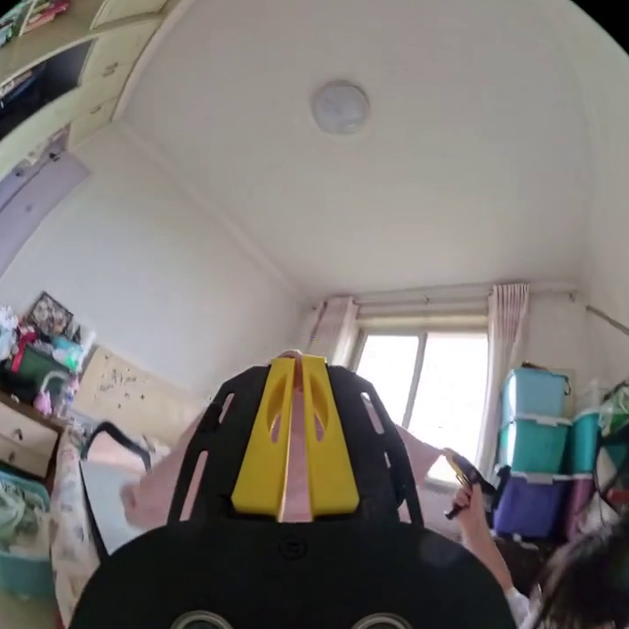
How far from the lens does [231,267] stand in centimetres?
255.4

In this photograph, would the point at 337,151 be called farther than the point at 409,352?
No

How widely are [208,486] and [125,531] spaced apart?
1.004 metres

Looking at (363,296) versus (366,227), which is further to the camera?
(363,296)

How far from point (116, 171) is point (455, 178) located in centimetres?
273.1

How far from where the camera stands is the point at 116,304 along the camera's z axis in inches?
64.28

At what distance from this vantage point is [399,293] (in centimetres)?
272.6

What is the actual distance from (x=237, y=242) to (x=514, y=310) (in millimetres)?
2824

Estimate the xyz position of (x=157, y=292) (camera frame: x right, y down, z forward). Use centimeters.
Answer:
(-135.2, -23.1, 192.5)

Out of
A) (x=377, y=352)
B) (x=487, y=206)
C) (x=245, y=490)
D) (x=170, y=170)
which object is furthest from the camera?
(x=377, y=352)

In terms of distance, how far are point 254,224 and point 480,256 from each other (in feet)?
7.170

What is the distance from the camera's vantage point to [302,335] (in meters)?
3.037

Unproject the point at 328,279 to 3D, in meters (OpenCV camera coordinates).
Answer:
(0.166, -0.405, 2.907)

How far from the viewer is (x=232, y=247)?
257.0 centimetres

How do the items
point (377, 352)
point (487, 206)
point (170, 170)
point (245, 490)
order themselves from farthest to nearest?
point (377, 352) > point (170, 170) > point (487, 206) > point (245, 490)

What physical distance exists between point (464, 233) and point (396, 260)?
2.329ft

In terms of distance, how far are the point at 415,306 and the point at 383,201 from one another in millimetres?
1197

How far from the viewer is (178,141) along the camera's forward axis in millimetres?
1701

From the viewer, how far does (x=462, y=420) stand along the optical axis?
1.800m

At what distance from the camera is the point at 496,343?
1.777 m

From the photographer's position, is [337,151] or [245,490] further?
[337,151]

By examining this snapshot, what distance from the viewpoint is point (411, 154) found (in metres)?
1.479

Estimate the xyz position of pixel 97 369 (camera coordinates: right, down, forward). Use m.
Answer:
(-1.630, 0.355, 1.408)
